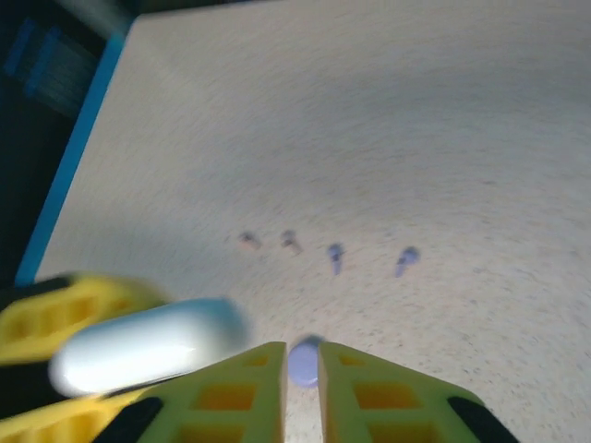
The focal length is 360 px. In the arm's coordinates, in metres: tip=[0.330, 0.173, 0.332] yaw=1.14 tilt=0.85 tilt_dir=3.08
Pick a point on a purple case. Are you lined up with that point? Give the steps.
Purple case: pixel (302, 365)
Spot straight below the gripper: (420, 347)
Error right in the picture ~ -0.125 m
Error up in the picture ~ -0.018 m
Picture right, in the arm's axes = (cos(yaw), sin(yaw)) = (cos(1.14), sin(1.14)) = (0.418, 0.909)
Picture up, in the arm's axes = (-sin(yaw), cos(yaw)) = (-0.909, 0.418)
Move = error right * picture right + error up * picture up = -0.125 * (0.418, 0.909) + (-0.018) * (-0.909, 0.418) = (-0.036, -0.121) m
New position = tip + move = (0.330, 0.173) + (-0.036, -0.121) = (0.294, 0.052) m
Distance to move = sqrt((-0.036)**2 + (-0.121)**2) = 0.126 m
Lined up (within 0.02 m)? 0.126 >= 0.02, so no
